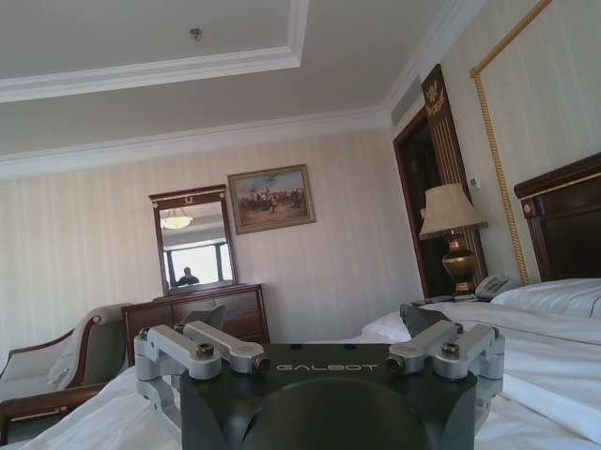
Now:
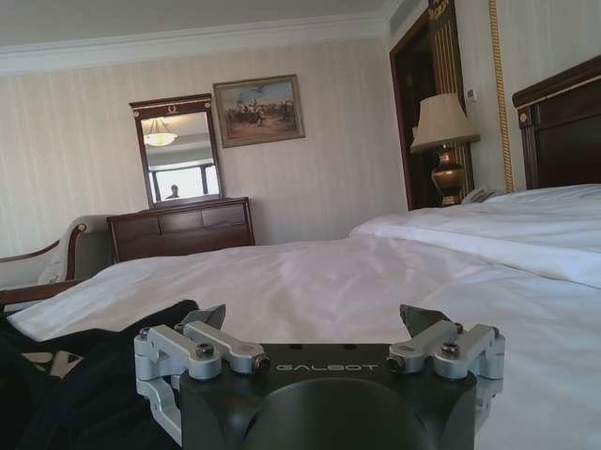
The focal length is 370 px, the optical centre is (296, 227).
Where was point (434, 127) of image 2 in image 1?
[441, 216]
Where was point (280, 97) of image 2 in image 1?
[291, 185]
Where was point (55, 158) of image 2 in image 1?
[76, 249]
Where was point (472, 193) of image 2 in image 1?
[486, 280]
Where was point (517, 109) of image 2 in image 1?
[520, 200]
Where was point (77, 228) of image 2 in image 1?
[92, 320]
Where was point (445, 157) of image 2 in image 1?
[455, 244]
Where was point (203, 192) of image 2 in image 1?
[217, 276]
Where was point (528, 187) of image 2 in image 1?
[541, 276]
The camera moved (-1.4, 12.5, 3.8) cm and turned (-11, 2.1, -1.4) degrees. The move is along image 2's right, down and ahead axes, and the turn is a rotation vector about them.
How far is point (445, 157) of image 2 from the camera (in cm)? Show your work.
Same point in image 1: (455, 244)
Lens distortion: small
Corrected for the turn = (455, 244) rotated by (11, -2.1, 1.4) degrees = (441, 177)
Parallax in y = 177 - 157 = 20 px
Pixels from centre = 177 - 227 = -50 px
Depth = (focal length * move down - pixels from centre * move ahead) / parallax = (370 * 12.5 - (-50) * 3.8) / 20 = (4625 - (-190)) / 20 = 4815 / 20 = 240.8 cm
